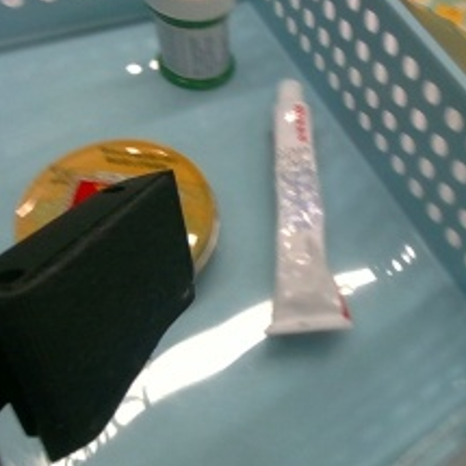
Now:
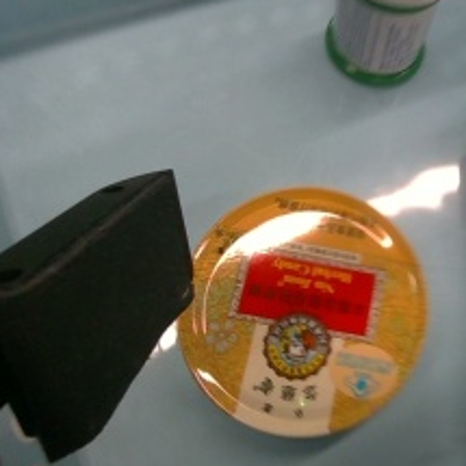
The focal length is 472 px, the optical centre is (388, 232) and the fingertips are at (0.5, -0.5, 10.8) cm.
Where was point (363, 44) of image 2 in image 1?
[175, 56]
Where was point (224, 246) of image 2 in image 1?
[58, 179]
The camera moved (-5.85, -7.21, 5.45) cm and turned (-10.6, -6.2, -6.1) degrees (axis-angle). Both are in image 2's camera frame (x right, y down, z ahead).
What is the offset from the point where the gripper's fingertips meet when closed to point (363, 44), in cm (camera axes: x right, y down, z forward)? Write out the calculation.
In image 1: (175, 56)
Lens distortion: small
Corrected for the turn = (175, 56) rotated by (10.6, 6.2, 6.1) degrees = (242, -63)
Parallax in x = 242 - 363 = -121 px
Pixels from centre = 242 - 388 = -146 px
Depth = (focal length * move right - pixels from centre * move ahead) / parallax = (472 * (-5.85) - (-146) * 5.45) / (-121) = (-2761.2 - (-795.7)) / (-121) = -1965.5 / (-121) = 16.2 cm
Right of the camera = (x - centre x) * depth / focal length = (363 - 388) * 16.2 / 472 = -0.9 cm
Down from the camera = (y - centre y) * depth / focal length = (44 - 232) * 16.2 / 472 = -6.5 cm
From the fingertips = (right, down, depth) - fingertips = (-0.9, -6.5, 16.2) - (0.5, -0.5, 10.8) = (-1.4, -6.0, 5.4) cm
Would closing now pinch that exact spot? no
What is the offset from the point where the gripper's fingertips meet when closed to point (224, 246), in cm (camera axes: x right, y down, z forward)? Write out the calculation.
In image 1: (58, 179)
Lens distortion: small
Corrected for the turn = (58, 179) rotated by (10.6, 6.2, 6.1) degrees = (128, 62)
Parallax in y = 62 - 246 = -184 px
Pixels from centre = 62 - 232 = -170 px
Depth = (focal length * move down - pixels from centre * move ahead) / parallax = (472 * (-7.21) - (-170) * 5.45) / (-184) = (-3403.12 - (-926.5)) / (-184) = -2476.62 / (-184) = 13.5 cm
Right of the camera = (x - centre x) * depth / focal length = (224 - 388) * 13.5 / 472 = -4.7 cm
Down from the camera = (y - centre y) * depth / focal length = (246 - 232) * 13.5 / 472 = 0.4 cm
From the fingertips = (right, down, depth) - fingertips = (-4.7, 0.4, 13.5) - (0.5, -0.5, 10.8) = (-5.2, 0.9, 2.7) cm
Would closing now pinch that exact spot? no
